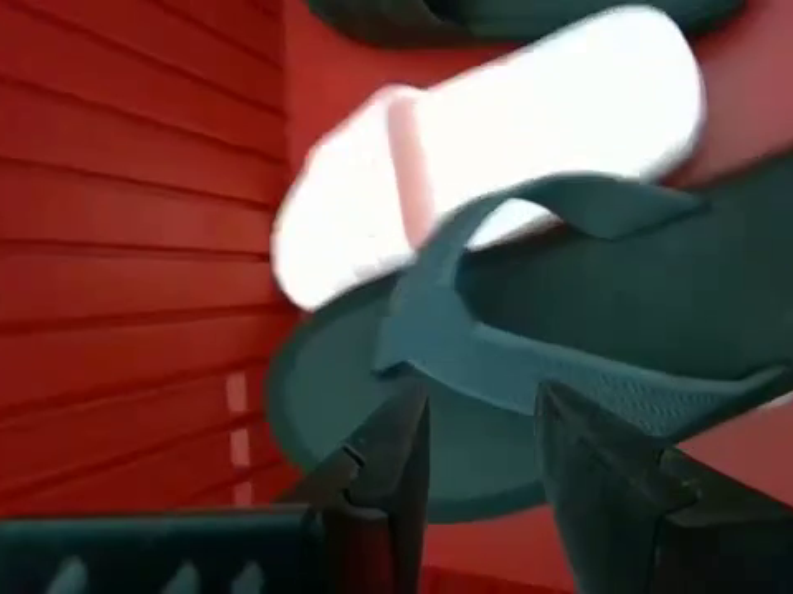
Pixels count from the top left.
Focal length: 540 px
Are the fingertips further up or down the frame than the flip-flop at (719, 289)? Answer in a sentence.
In the frame, the fingertips appear further down.

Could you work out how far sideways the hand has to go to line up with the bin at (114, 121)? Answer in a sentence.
The left/right displacement of the bin relative to the tool tip is 15.7 cm to the left.

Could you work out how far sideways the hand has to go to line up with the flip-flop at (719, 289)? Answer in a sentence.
The left/right displacement of the flip-flop at (719, 289) relative to the tool tip is 9.8 cm to the right.

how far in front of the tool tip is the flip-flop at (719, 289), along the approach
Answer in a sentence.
Along the tool axis, the flip-flop at (719, 289) sits beyond the tool tip by 9.4 cm.

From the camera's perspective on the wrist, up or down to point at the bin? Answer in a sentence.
To point right at the bin, the image-frame shift for the gripper is up.

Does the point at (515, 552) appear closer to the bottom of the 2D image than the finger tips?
Yes.

